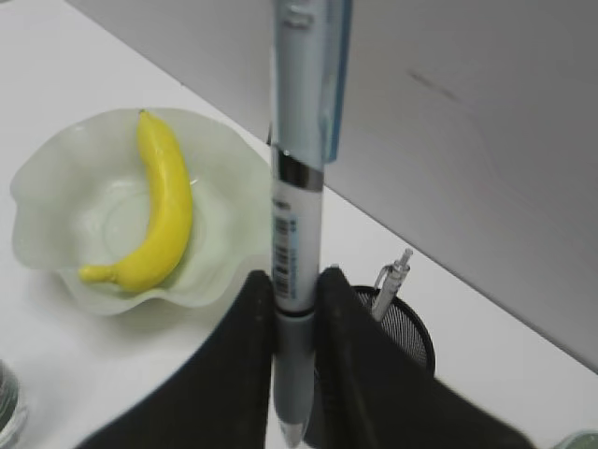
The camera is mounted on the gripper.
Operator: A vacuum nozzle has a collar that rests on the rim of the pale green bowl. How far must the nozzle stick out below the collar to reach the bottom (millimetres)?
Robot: 47
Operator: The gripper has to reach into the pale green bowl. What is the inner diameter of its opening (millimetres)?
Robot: 196
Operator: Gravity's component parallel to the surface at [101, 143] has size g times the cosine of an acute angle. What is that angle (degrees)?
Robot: 39
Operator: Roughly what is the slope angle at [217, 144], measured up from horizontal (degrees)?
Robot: 50
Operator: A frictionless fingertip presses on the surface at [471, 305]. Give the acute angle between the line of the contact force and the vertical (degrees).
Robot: 0
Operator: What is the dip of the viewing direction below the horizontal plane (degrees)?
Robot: 51
